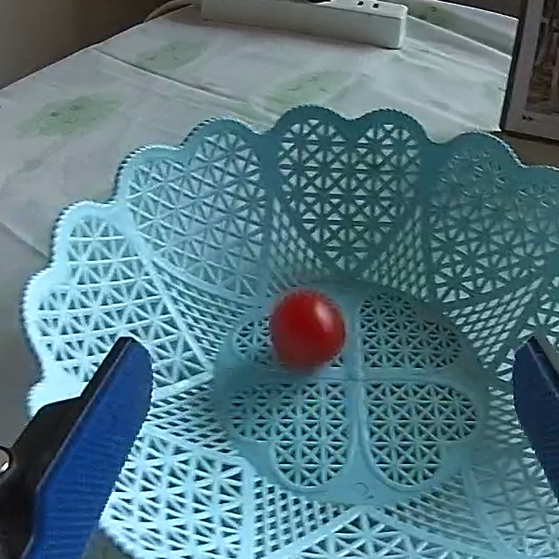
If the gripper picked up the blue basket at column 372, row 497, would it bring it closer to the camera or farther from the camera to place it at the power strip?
farther
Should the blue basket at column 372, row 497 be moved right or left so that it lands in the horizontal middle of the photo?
left
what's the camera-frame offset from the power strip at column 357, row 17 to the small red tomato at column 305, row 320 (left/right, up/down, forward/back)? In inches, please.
left by 1.3, down by 7.8, back by 11.1
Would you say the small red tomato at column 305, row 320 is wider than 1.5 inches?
no
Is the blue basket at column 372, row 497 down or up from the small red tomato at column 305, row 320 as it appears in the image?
down
